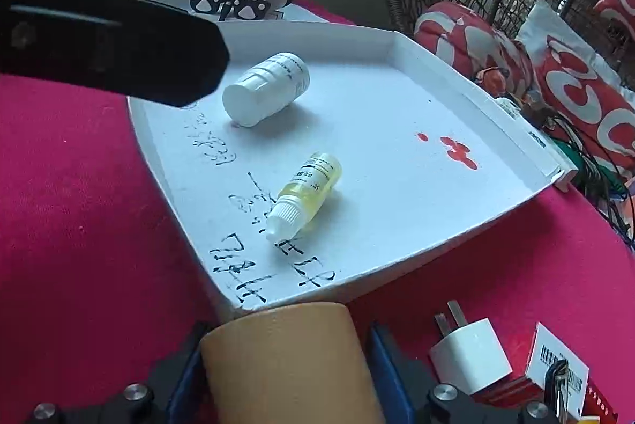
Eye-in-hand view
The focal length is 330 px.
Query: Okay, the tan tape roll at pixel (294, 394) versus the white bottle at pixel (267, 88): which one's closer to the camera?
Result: tan tape roll
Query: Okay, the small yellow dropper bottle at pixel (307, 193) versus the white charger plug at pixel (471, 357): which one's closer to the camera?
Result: white charger plug
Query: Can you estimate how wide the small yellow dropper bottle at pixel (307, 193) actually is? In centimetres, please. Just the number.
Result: 2.0
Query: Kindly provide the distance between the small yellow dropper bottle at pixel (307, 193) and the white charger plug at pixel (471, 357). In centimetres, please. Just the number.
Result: 10.5
